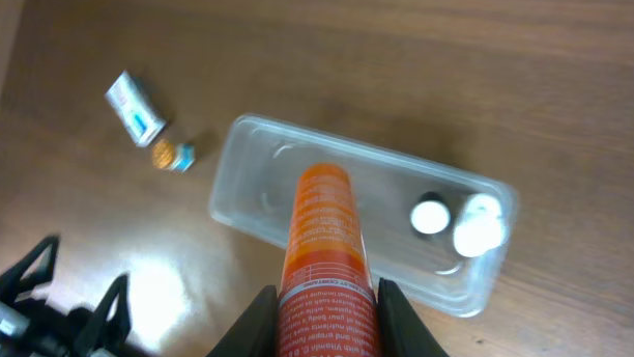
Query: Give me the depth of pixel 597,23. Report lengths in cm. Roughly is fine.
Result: 38 centimetres
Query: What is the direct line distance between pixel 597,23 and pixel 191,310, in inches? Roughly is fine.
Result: 26 inches
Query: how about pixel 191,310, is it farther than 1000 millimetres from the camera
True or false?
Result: False
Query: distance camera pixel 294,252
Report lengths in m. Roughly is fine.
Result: 0.10 metres
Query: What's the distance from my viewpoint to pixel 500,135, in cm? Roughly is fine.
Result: 40 centimetres
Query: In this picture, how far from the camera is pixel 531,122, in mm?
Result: 394 millimetres
